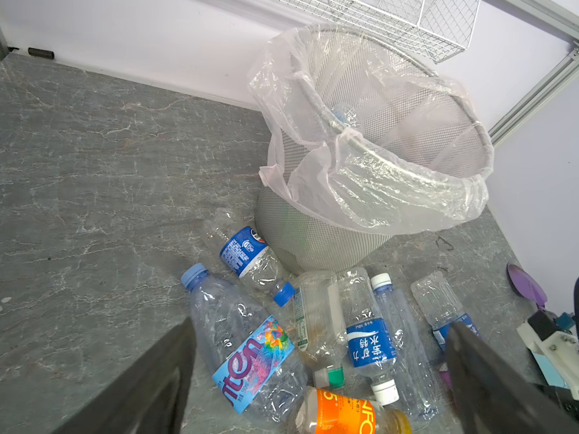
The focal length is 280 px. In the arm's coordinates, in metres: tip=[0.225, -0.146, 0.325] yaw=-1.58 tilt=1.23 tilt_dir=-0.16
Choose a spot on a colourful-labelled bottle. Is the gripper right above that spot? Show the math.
Colourful-labelled bottle: pixel (254, 359)
Going straight down, the gripper lands at: (201, 419)
Gap right in the image ~ 0.042 m
Gap up in the image ~ 0.049 m
Image right, in the arm's axes = (cos(yaw), sin(yaw)) = (cos(-1.58), sin(-1.58)) = (-0.009, -1.000)
Image up, in the arm's axes = (-sin(yaw), cos(yaw)) = (1.000, -0.009)
Move = gap right * image right + gap up * image up = 0.042 * (-0.009, -1.000) + 0.049 * (1.000, -0.009) = (0.049, -0.042) m
Target = tip + move = (0.225, -0.146) + (0.049, -0.042) = (0.274, -0.188) m
Distance to move = sqrt(0.049**2 + (-0.042)**2) = 0.065 m
Lined up (within 0.02 m)? 0.065 >= 0.02, so no
